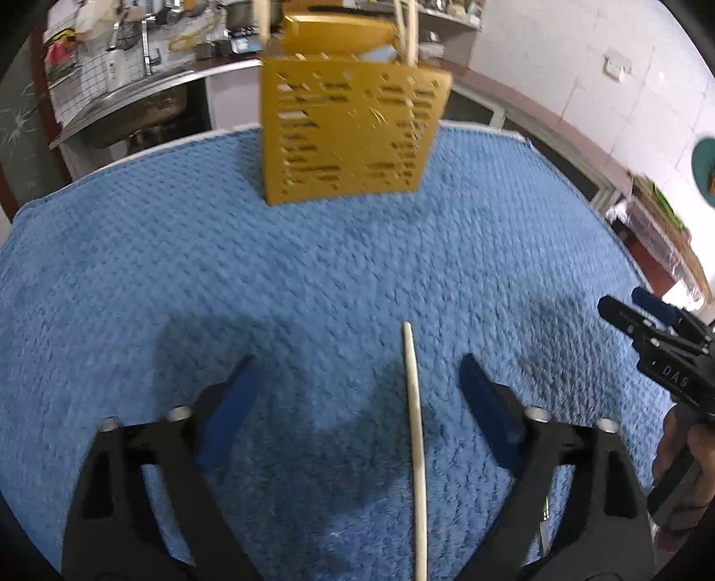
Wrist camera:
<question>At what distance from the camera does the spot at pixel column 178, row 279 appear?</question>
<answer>17.3 cm.</answer>
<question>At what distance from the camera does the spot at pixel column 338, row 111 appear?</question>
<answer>17.5 cm.</answer>
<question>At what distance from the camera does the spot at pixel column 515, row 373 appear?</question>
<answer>16.8 cm.</answer>
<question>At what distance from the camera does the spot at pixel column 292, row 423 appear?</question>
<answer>13.4 cm.</answer>
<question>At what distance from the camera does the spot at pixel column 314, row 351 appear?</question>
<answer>16.1 cm.</answer>
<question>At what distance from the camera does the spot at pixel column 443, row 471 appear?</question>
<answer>12.7 cm.</answer>
